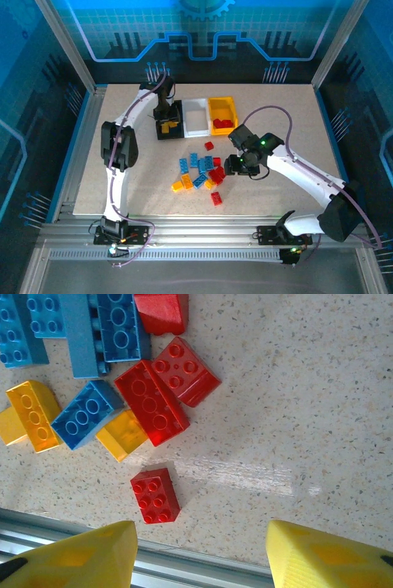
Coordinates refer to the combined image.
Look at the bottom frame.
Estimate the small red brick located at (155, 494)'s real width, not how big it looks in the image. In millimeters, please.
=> Around 36 mm.
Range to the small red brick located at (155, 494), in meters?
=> Around 0.222 m.
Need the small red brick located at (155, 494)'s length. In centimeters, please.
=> Around 5.1 cm.
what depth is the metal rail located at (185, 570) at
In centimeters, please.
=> Around 26.8 cm.
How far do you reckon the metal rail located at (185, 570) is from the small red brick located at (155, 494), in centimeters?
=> Around 10.9 cm.
